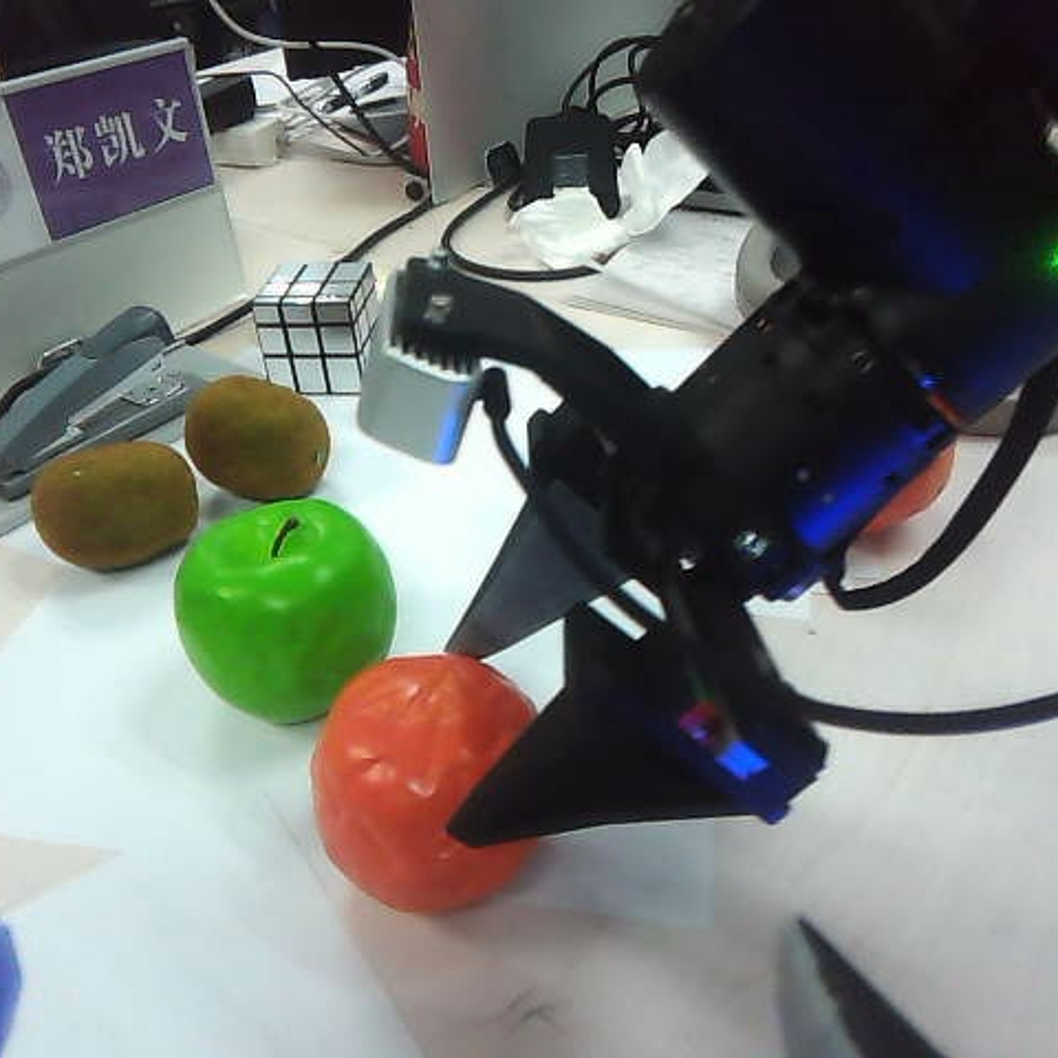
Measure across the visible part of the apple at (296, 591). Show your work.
Physical size: about 7.8 cm
Edges: (204, 680), (363, 527)
Size in the image = sqrt((363 - 204)^2 + (680 - 527)^2) = 221 px
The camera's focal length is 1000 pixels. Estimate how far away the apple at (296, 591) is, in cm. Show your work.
Depth = focal length * physical size / size in the image = 1000 * 7.8 / 221 = 35.3 cm
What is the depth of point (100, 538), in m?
0.443
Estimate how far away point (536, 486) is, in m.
0.296
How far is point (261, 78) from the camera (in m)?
1.004
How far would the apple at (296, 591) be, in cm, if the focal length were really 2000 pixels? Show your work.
Depth = focal length * physical size / size in the image = 2000 * 7.8 / 221 = 70.6 cm
